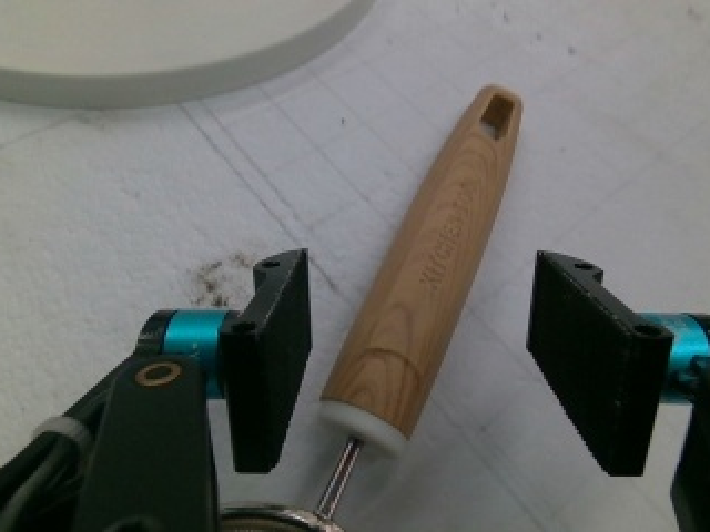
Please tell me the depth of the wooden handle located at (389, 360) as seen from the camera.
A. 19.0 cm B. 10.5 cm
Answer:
B
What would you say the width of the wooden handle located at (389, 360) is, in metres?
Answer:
0.023 m
